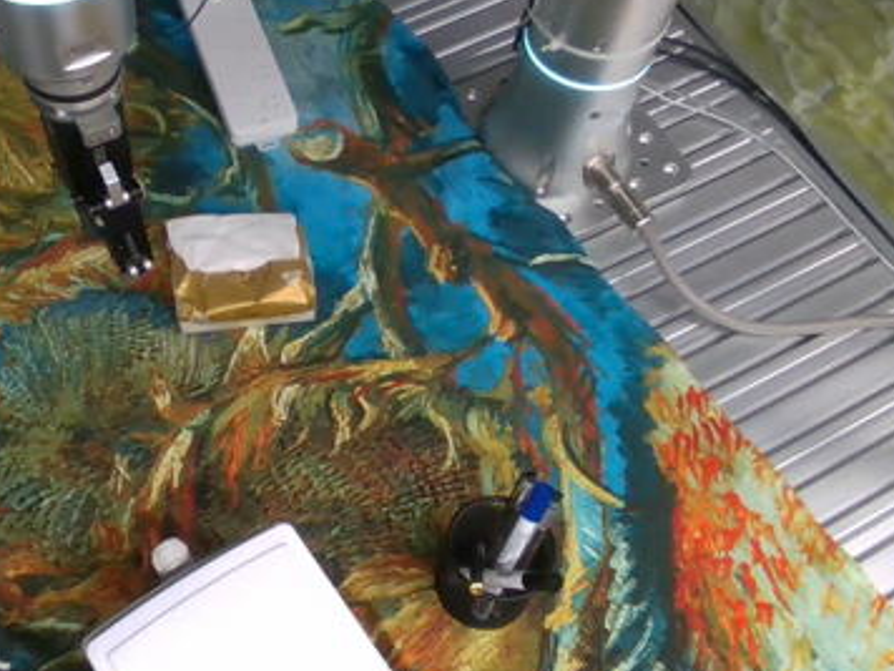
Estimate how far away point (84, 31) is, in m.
0.709
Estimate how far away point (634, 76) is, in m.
1.078
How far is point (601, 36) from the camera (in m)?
1.020
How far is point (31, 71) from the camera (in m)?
0.736
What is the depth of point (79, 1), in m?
0.695
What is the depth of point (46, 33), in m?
0.703
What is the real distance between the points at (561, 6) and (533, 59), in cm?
7.9
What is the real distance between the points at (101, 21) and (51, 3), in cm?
3.9
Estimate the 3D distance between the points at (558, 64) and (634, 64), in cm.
6.7
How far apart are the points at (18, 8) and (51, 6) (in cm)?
2.7
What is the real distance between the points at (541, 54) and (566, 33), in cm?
4.5
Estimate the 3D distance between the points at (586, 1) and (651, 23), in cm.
6.7
